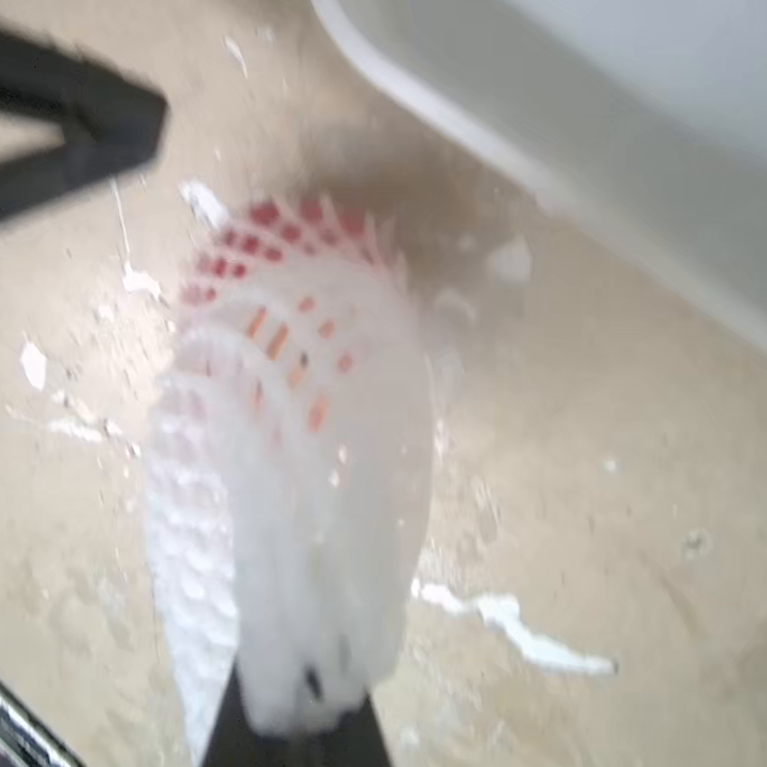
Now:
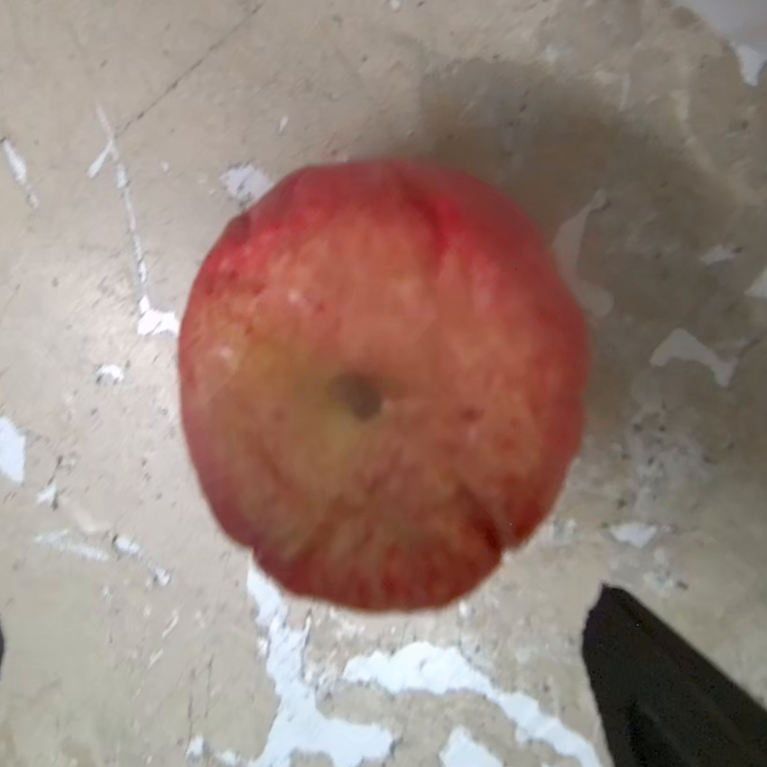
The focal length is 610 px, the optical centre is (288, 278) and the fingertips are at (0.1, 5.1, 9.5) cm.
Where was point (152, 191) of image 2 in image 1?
[134, 195]
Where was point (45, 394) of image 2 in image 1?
[60, 328]
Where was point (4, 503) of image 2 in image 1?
[29, 403]
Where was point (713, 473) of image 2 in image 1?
[468, 374]
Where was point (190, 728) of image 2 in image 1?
[153, 554]
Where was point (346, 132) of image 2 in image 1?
[255, 162]
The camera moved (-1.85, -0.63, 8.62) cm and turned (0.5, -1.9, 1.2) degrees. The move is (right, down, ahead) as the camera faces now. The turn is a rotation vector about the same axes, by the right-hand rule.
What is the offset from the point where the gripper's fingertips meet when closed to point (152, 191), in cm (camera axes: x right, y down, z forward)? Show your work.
Same point in image 1: (134, 195)
Lens distortion: small, but non-square pixels can throw off triangulation
Estimated depth ≈ 15.1 cm
Right of the camera ≈ -3.4 cm
Down from the camera ≈ -2.0 cm
From the fingertips = (right, down, depth) − fingertips = (-3.4, -2.0, 15.1) − (0.1, 5.1, 9.5) = (-3.5, -7.1, 5.6) cm
Between the fingers? no
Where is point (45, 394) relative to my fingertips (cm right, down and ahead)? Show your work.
Same point in image 1: (60, 328)
Lens distortion: small
Corrected for the turn = (60, 328) rotated by (-0.5, 1.9, -1.2) degrees = (84, 337)
Disparity in y = 337 − 394 = -57 px
Pixels from centre = 337 − 278 = 59 px
Depth = (focal length × move down − pixels from centre × move ahead) / disparity = (610 × (-0.63) − 59 × 8.62) / (-57) = (-384.3 − 508.58) / (-57) = -892.88 / (-57) = 15.7 cm
Right of the camera ≈ -6.3 cm
Down from the camera ≈ 2.8 cm
From the fingertips = (right, down, depth) − fingertips = (-6.3, 2.8, 15.7) − (0.1, 5.1, 9.5) = (-6.4, -2.3, 6.2) cm
Between the fingers? no
